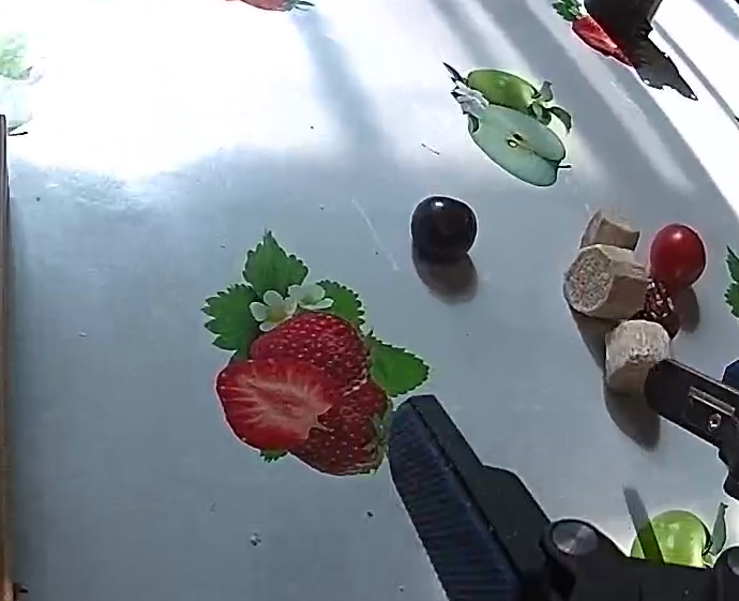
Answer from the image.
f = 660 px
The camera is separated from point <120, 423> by 19.1 centimeters.
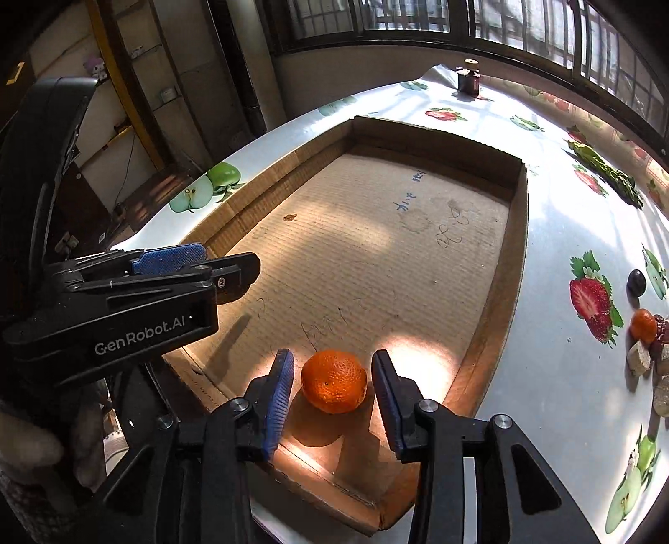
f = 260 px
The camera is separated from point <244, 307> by 16.9 centimeters.
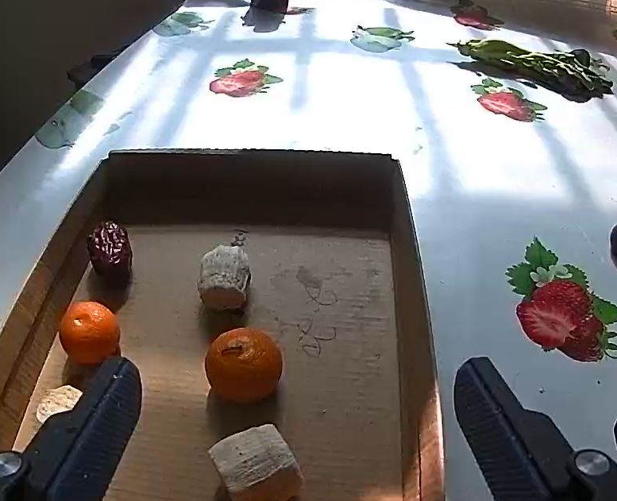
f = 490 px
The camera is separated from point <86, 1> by 129.9 centimeters.
